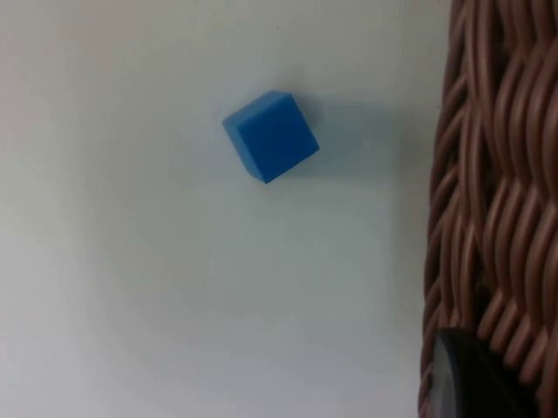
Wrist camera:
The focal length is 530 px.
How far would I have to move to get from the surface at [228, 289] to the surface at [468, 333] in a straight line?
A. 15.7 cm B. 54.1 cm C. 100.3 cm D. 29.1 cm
A
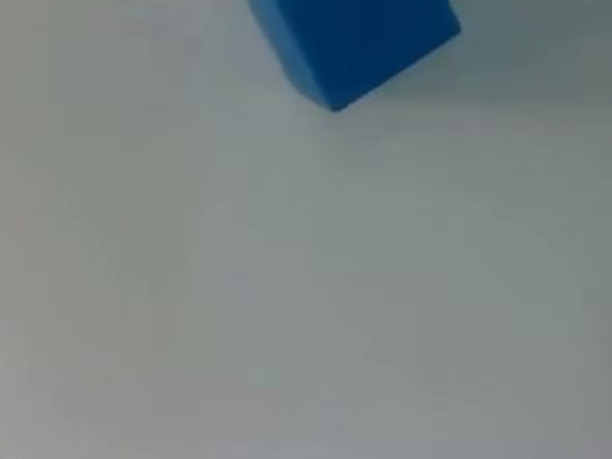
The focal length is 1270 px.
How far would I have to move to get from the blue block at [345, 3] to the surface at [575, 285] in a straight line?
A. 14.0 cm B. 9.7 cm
B
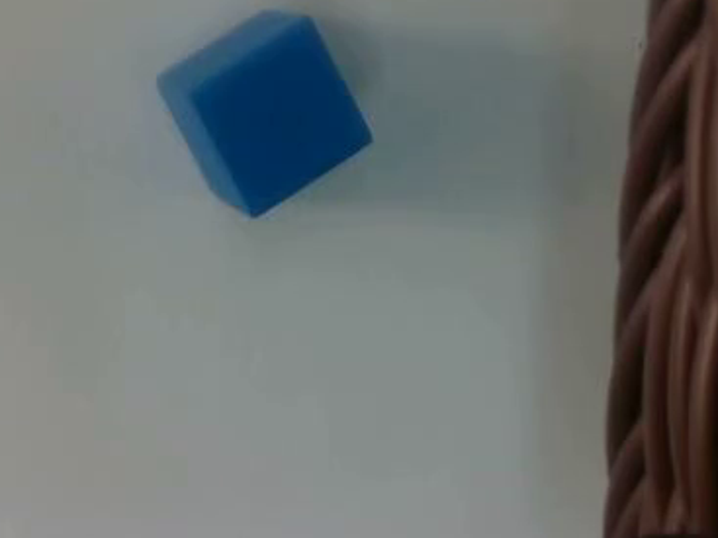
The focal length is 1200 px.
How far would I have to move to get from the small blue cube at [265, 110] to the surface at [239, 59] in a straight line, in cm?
1.1 cm
